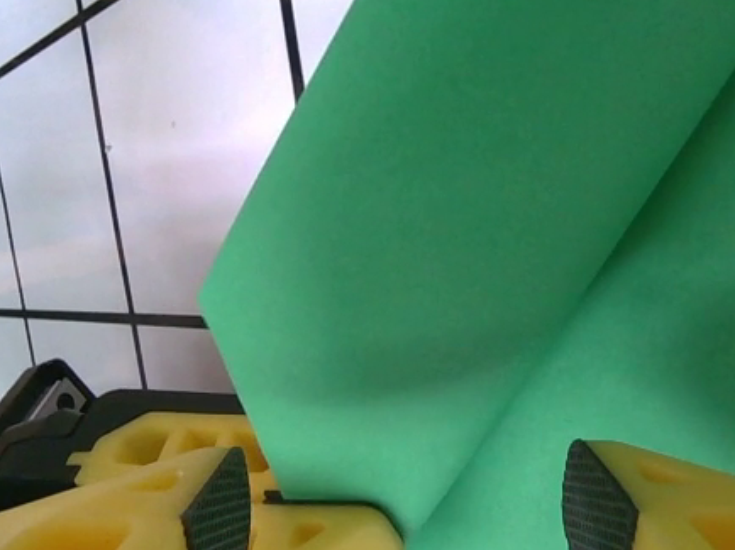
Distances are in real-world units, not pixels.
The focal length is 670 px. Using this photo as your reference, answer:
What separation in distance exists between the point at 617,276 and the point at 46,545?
84 millimetres

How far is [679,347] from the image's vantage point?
0.101m

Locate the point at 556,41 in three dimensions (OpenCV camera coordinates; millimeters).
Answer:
(23, -28, 79)

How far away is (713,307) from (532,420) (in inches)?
1.56

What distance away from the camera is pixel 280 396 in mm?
120

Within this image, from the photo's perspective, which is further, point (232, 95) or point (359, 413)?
point (232, 95)

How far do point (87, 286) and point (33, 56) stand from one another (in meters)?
0.088

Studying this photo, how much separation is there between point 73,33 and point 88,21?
0.012m

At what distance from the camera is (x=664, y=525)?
0.066m

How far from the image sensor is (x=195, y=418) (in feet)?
0.489

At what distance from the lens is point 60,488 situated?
0.138 metres

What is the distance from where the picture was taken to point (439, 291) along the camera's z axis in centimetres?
9.8

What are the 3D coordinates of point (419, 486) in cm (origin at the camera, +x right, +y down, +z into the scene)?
(1.0, 3.8, 12.4)

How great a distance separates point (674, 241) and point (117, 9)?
0.175 meters

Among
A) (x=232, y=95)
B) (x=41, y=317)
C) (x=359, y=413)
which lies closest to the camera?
(x=359, y=413)

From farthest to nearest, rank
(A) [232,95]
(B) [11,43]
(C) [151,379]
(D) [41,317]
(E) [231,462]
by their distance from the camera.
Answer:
(D) [41,317] > (B) [11,43] > (C) [151,379] > (A) [232,95] > (E) [231,462]

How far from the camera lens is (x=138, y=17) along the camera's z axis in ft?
0.628

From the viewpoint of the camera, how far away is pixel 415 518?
129 mm

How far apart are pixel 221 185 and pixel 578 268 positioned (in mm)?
111

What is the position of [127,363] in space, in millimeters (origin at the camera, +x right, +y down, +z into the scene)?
(-82, 30, 235)

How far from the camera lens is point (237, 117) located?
0.168 meters

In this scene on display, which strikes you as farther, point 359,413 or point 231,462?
point 359,413
